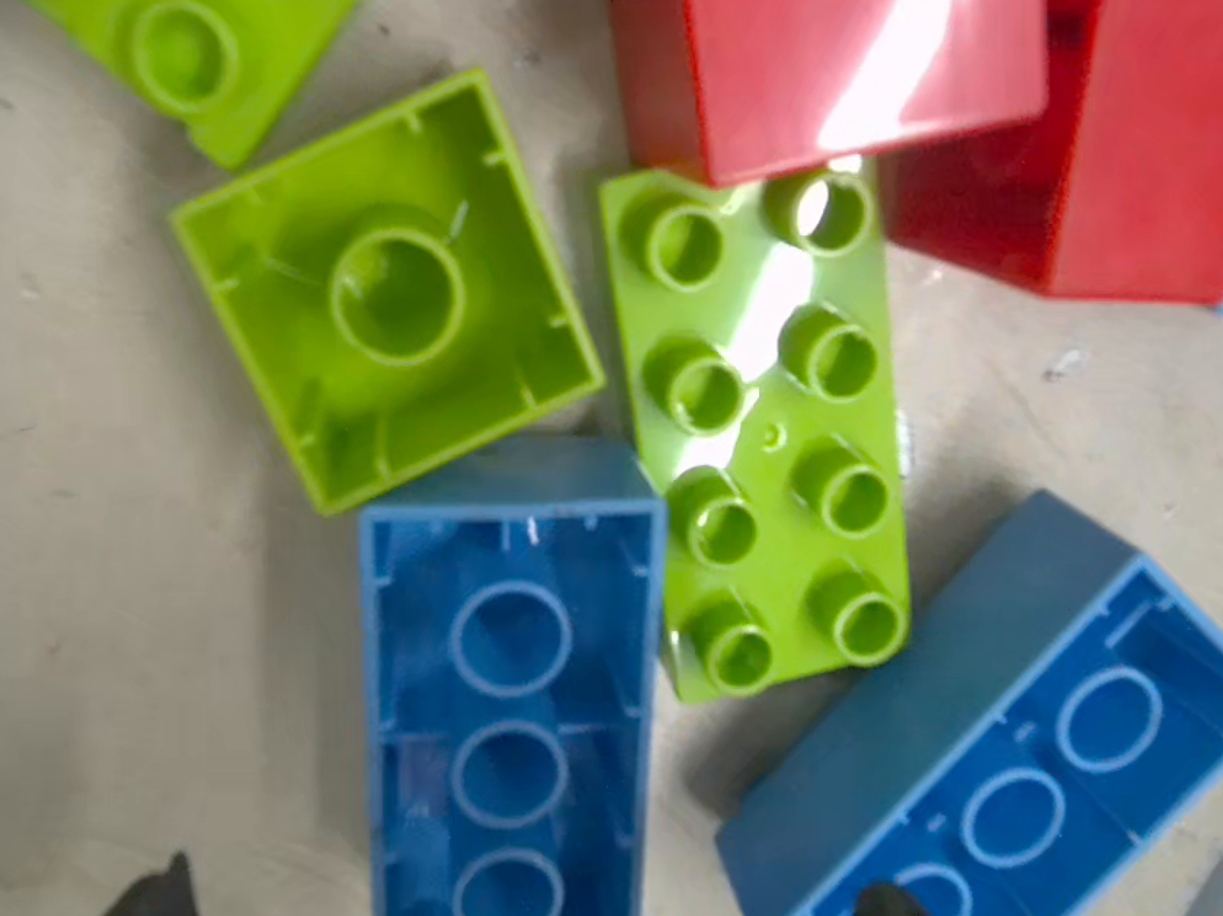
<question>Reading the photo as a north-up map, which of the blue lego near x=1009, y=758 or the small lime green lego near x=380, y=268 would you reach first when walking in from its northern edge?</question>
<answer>The small lime green lego</answer>
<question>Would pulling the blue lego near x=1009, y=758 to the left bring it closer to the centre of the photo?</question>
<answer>Yes</answer>
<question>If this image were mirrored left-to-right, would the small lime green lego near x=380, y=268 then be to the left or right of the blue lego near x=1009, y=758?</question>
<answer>Right</answer>
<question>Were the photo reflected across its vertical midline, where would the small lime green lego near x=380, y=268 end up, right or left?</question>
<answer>Right</answer>
